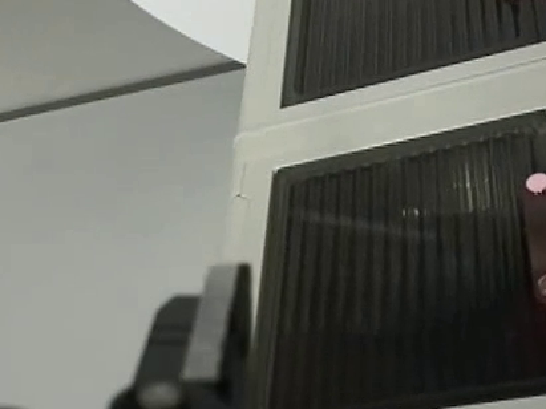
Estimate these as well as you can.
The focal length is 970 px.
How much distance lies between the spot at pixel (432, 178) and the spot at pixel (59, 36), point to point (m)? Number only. 1.00
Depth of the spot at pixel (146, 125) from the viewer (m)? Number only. 1.28
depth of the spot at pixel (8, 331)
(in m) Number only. 1.15
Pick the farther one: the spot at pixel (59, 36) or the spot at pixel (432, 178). spot at pixel (59, 36)
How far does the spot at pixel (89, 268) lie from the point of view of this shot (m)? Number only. 1.16
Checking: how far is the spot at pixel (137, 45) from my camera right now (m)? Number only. 1.40
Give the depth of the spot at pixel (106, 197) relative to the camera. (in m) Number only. 1.22
